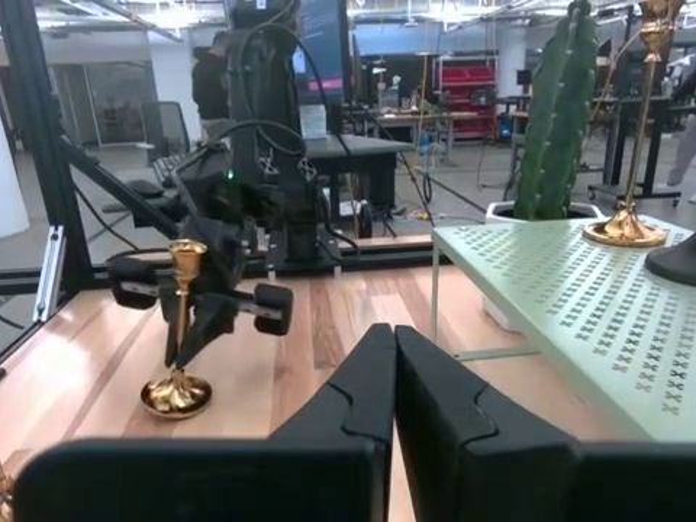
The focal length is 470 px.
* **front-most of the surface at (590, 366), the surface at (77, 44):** the surface at (590, 366)
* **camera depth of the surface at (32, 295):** 727 millimetres
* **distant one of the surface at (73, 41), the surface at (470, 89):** the surface at (470, 89)
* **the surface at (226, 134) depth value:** 508 millimetres
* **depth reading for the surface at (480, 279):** 350 millimetres
